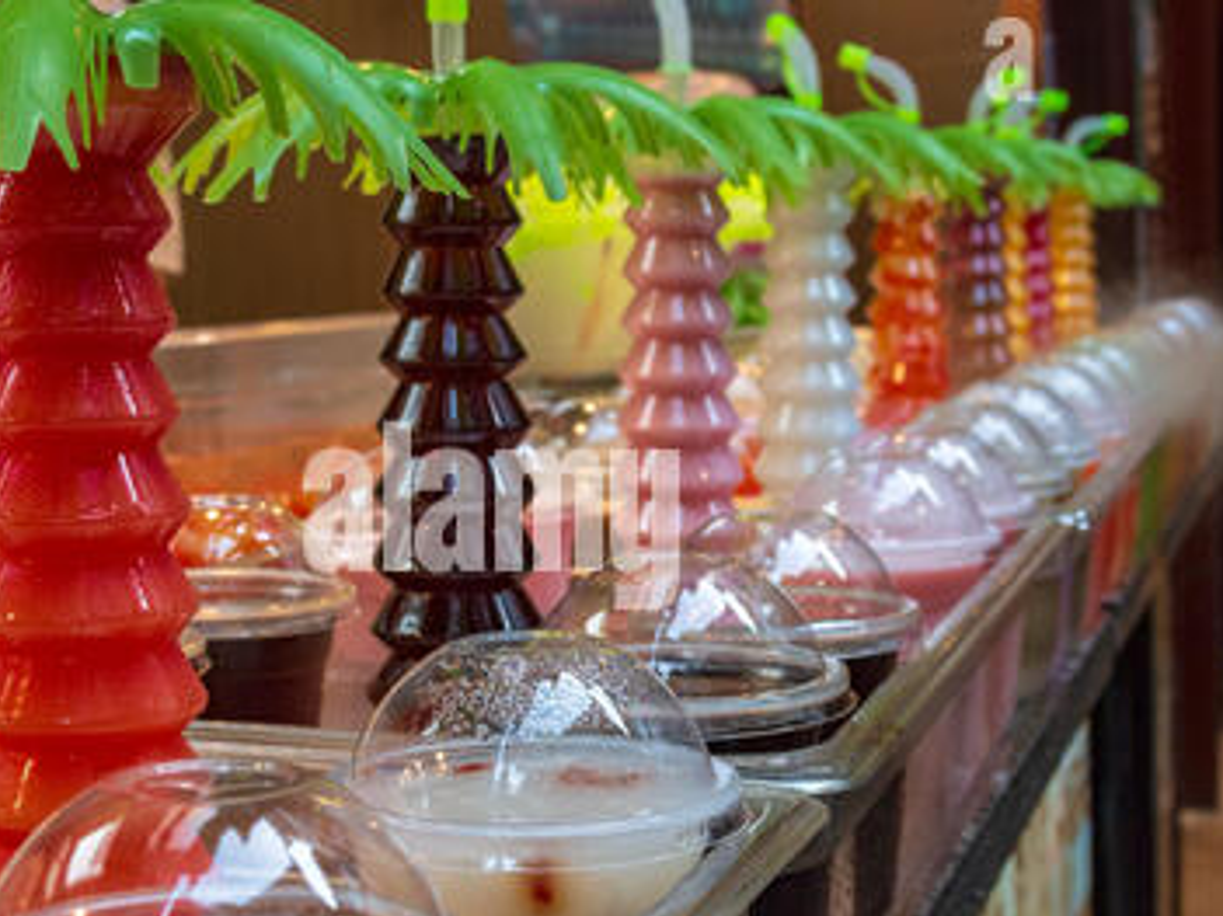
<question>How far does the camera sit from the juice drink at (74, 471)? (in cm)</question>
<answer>80.3 centimeters</answer>
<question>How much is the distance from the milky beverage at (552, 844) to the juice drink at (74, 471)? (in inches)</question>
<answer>6.0 inches</answer>
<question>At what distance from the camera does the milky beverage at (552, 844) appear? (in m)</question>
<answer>0.768 meters</answer>
